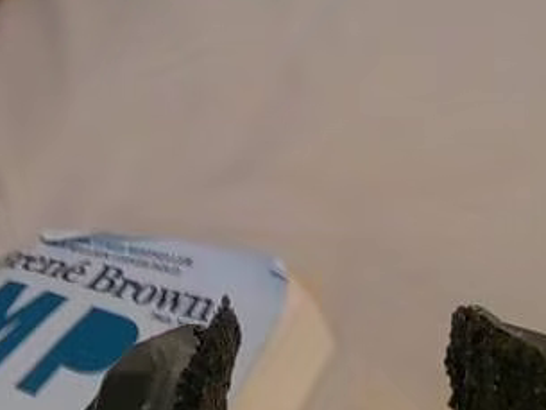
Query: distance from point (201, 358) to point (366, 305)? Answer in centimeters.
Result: about 16.2cm
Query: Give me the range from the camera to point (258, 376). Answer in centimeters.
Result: about 22.6cm
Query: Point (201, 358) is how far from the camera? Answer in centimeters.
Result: about 8.4cm
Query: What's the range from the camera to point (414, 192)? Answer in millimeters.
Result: about 277mm
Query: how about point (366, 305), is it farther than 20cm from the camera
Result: yep
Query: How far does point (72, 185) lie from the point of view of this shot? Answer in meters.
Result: about 0.316m
